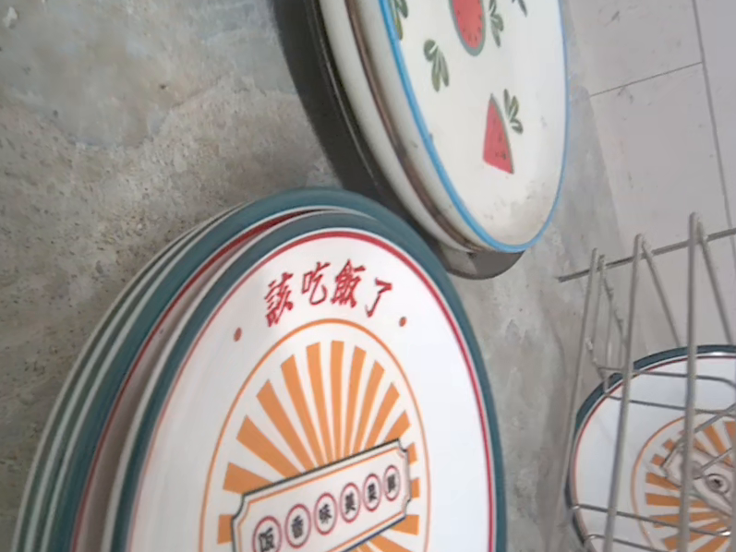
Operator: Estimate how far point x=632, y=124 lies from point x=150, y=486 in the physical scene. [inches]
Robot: approx. 22.2 inches
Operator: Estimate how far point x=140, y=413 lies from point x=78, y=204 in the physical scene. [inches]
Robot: approx. 2.5 inches
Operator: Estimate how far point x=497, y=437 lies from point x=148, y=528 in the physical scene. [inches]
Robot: approx. 6.7 inches
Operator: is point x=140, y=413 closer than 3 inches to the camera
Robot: no
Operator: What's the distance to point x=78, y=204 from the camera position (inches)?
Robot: approx. 5.9 inches
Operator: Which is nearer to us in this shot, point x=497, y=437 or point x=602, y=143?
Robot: point x=497, y=437
